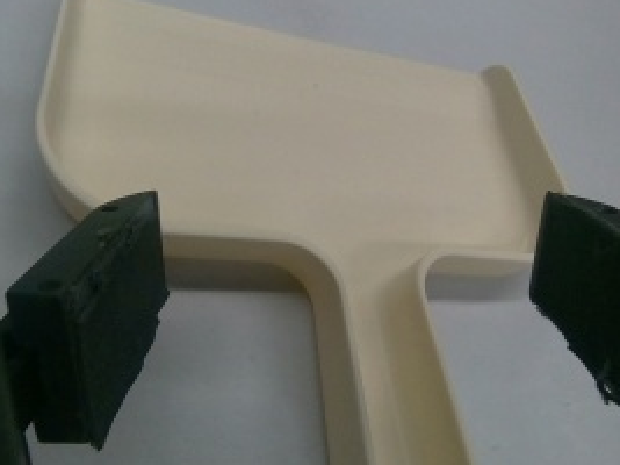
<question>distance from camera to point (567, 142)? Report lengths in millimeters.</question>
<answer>236 mm or so.</answer>
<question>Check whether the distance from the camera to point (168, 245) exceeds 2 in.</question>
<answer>yep</answer>
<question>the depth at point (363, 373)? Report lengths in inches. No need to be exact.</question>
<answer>I'd estimate 6 in.</answer>
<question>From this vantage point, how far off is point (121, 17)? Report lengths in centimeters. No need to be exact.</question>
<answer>17 cm from the camera.</answer>
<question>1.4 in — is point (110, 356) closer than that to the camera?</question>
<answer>nope</answer>
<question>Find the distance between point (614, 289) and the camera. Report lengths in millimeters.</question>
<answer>It's 79 mm away.</answer>
